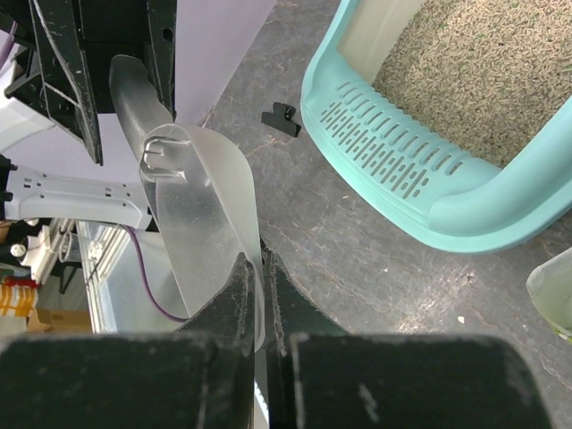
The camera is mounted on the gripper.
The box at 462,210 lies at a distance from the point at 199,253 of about 0.213 m.
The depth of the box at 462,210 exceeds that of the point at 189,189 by 0.114 m.
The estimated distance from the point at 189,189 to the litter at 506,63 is 0.389 m.
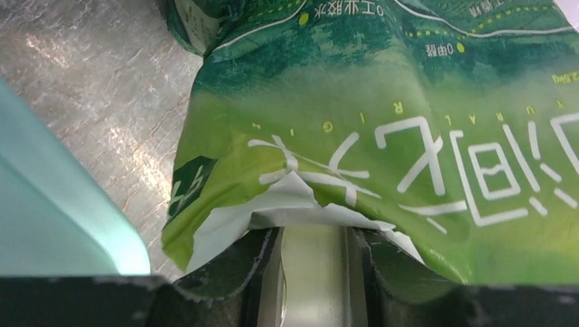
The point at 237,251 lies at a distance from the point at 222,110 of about 0.070 m.
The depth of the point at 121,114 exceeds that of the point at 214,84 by 0.076 m.
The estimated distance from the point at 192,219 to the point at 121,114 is 0.136 m.
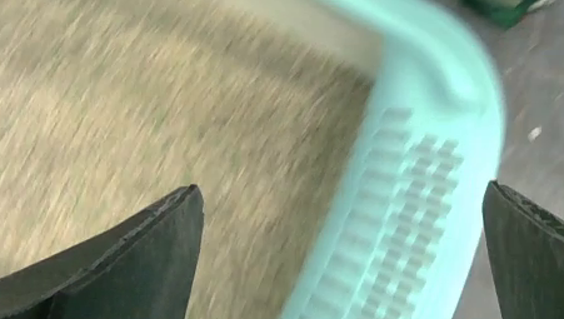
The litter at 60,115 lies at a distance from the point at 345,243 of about 0.248 m.
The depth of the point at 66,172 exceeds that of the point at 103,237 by 0.310 m.
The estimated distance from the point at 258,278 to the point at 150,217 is 0.291 m.
